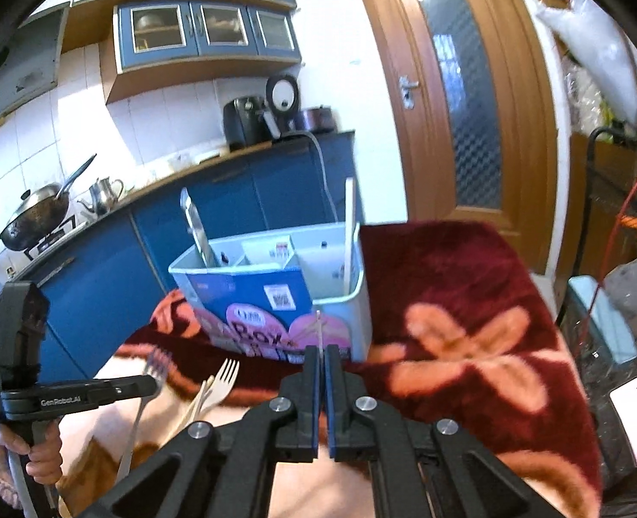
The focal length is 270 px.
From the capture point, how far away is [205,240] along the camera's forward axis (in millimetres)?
279

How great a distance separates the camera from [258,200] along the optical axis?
975 mm

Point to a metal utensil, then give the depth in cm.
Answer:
(196, 232), 27.5 cm

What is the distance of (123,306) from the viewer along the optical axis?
60.2 cm

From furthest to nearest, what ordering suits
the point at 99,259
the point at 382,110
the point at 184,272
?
1. the point at 382,110
2. the point at 99,259
3. the point at 184,272

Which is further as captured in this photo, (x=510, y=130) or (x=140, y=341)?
(x=510, y=130)

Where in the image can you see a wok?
(35, 215)

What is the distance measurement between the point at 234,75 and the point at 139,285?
4.268 feet

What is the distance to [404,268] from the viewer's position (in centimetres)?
33.9

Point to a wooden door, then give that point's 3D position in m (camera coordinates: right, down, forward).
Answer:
(460, 108), at (0.678, -0.751, 0.991)

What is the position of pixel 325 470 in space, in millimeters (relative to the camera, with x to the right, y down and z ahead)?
(5, 141, 135)

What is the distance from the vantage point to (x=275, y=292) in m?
0.195

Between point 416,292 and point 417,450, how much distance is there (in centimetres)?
24.5

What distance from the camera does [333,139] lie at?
4.251 ft

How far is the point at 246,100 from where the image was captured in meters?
1.057

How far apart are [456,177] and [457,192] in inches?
3.23

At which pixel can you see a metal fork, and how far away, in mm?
(142,404), 179 mm

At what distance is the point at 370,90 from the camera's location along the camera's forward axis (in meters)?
1.216

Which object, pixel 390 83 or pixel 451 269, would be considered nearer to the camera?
pixel 451 269

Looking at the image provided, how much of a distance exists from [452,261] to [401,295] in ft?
0.336

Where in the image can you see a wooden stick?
(348,237)

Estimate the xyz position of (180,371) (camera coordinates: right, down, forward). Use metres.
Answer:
(-0.157, 0.123, 0.249)

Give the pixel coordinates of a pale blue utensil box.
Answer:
(340, 297)
